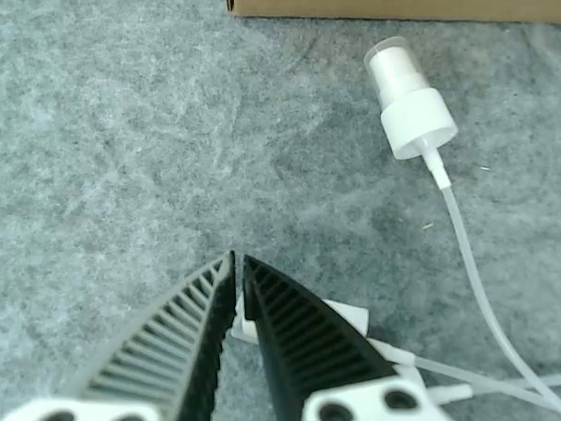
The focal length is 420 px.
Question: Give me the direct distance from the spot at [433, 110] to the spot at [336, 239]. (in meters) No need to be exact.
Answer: ~0.06 meters

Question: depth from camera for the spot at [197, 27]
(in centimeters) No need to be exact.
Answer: ~20 centimeters

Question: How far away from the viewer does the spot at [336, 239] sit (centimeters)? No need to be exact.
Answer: ~18 centimeters

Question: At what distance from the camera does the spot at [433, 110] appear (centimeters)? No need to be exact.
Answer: ~16 centimeters

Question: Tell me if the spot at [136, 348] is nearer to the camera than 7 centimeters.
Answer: no

